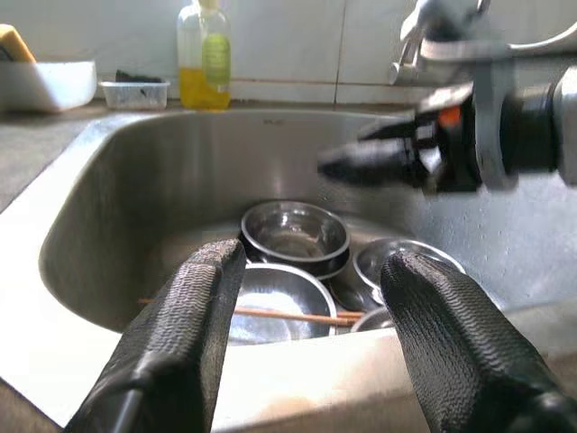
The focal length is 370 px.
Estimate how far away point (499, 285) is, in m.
0.44
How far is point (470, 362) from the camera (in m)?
0.06
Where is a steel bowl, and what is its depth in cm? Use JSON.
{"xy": [299, 234], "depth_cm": 58.5}
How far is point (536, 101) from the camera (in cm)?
19.5
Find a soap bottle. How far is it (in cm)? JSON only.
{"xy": [203, 29], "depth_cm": 47.1}
